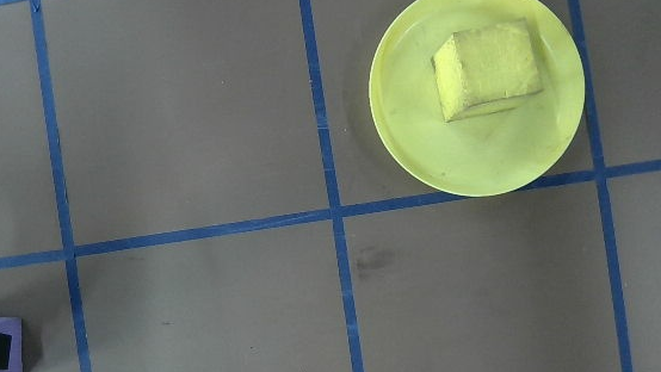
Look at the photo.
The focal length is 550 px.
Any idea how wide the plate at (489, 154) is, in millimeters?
185 mm
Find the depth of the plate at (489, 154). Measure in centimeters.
49.2 cm
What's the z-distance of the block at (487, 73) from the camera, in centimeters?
44.8 cm
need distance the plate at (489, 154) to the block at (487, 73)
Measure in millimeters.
76 mm
